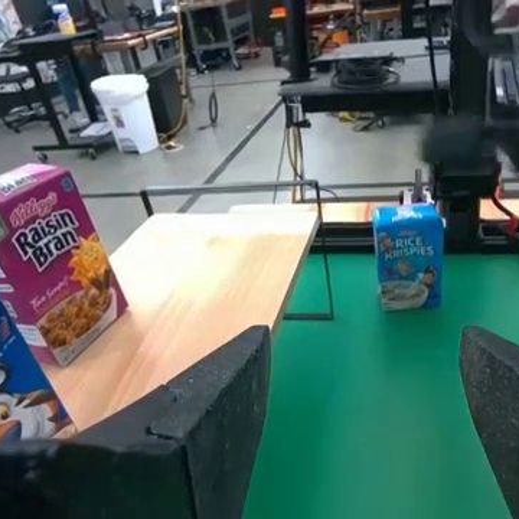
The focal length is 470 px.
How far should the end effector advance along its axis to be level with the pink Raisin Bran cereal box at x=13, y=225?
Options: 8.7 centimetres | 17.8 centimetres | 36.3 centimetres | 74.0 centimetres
17.8 centimetres

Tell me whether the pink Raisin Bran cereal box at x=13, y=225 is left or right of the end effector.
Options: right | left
left

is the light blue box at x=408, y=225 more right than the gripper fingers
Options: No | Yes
Yes

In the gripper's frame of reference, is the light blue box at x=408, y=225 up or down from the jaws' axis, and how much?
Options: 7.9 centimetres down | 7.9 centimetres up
7.9 centimetres down

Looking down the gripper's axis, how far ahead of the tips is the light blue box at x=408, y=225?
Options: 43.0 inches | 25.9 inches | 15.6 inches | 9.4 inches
15.6 inches

